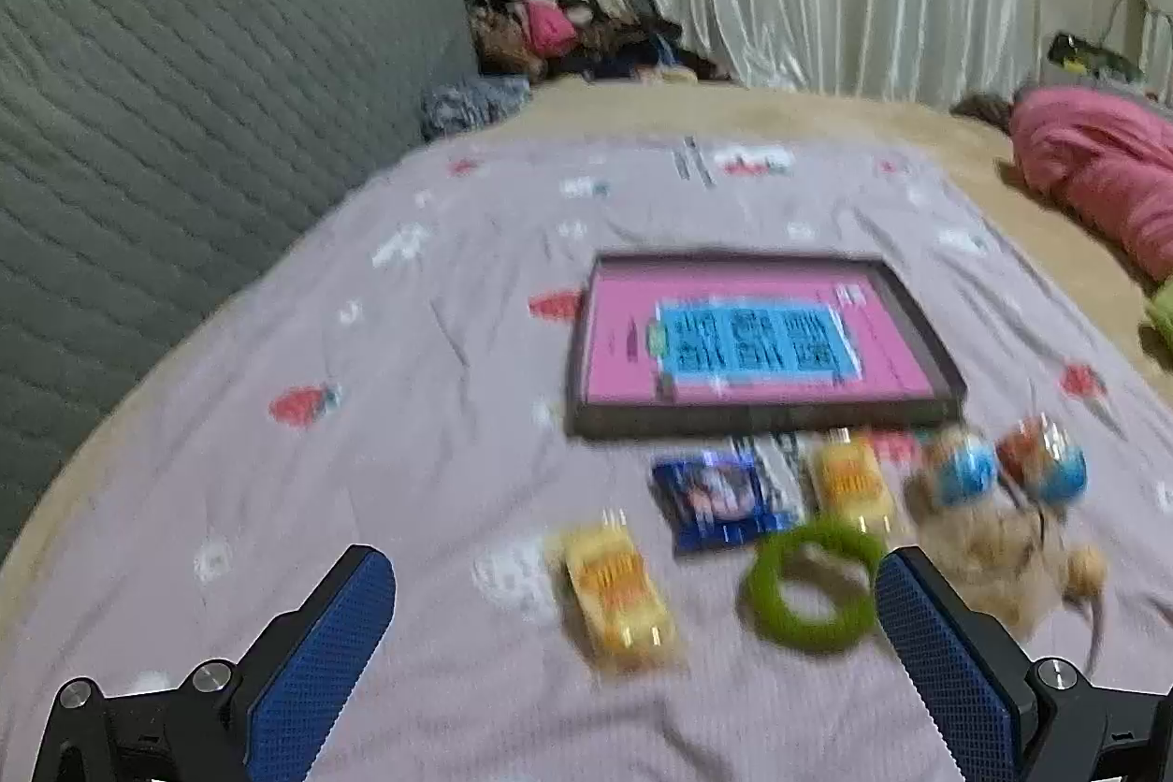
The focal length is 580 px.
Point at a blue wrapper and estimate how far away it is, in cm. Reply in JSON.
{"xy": [714, 492], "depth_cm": 34.1}
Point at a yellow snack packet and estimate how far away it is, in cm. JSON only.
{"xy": [630, 627], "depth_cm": 26.6}
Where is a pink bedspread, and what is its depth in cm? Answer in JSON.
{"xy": [1088, 150], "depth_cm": 72.5}
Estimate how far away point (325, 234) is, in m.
0.681
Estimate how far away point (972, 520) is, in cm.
28.5
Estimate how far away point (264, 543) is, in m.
0.309
